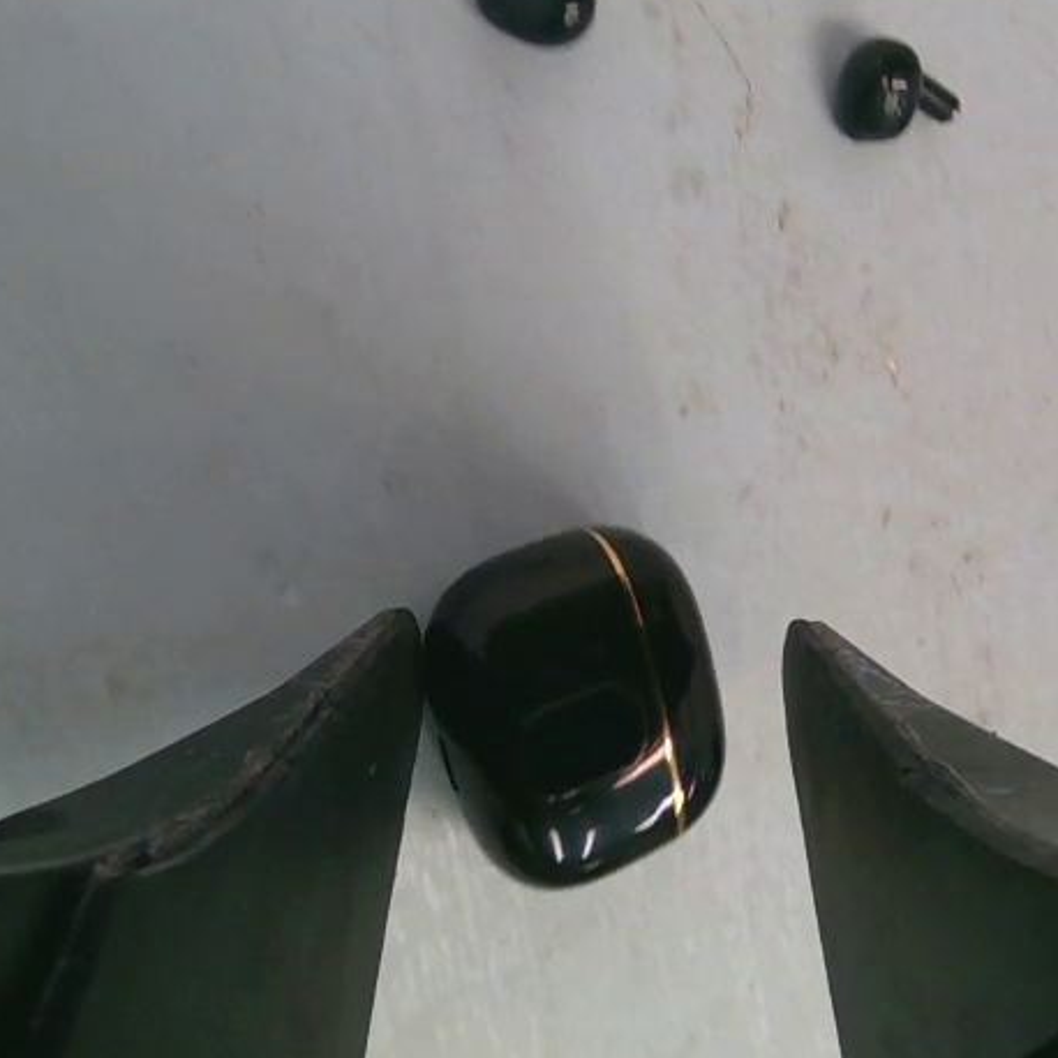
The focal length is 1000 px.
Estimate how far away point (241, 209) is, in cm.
13.8
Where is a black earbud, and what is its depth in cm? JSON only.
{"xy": [888, 88], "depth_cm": 18.1}
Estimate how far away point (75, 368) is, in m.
0.13
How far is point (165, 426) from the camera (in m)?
0.14
